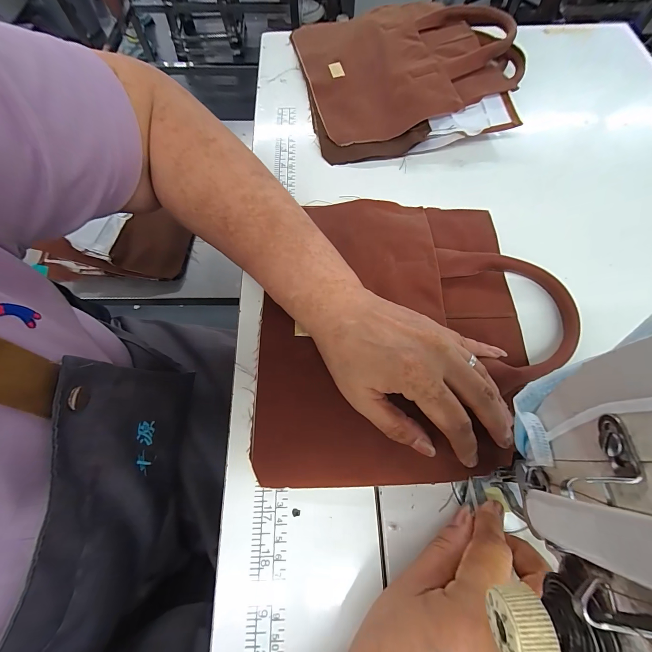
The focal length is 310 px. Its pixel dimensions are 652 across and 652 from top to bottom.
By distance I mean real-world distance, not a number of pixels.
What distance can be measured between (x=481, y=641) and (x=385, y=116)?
1.443ft

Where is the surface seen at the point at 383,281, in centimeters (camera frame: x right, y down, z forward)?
(5.1, -3.9, 27.3)

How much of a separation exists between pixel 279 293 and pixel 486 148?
0.309 meters

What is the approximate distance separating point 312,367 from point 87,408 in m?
0.150

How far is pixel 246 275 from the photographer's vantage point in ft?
0.890

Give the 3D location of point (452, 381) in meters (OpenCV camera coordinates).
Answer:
(0.083, 0.037, 0.202)

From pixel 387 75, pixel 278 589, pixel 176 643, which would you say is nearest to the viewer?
pixel 278 589

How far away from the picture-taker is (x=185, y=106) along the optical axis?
0.762 ft

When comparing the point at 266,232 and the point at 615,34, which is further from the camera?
the point at 615,34

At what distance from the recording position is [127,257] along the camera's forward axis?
577 millimetres

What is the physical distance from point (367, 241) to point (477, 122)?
20.7 cm

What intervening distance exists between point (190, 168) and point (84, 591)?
268 millimetres

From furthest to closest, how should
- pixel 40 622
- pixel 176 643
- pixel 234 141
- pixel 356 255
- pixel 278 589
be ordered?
pixel 176 643 > pixel 356 255 > pixel 234 141 > pixel 278 589 > pixel 40 622

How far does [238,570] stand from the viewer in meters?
0.199

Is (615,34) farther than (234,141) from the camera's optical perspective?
Yes

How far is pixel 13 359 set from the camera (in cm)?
16.7

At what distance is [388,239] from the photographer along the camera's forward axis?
28.9cm

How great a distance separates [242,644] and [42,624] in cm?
10.5

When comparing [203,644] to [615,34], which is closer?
[203,644]

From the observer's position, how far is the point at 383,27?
419 mm

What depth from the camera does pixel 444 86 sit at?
35.6 cm

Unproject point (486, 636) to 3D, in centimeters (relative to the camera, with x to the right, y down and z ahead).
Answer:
(6.7, 13.0, 12.9)

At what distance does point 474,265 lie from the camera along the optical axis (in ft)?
0.917
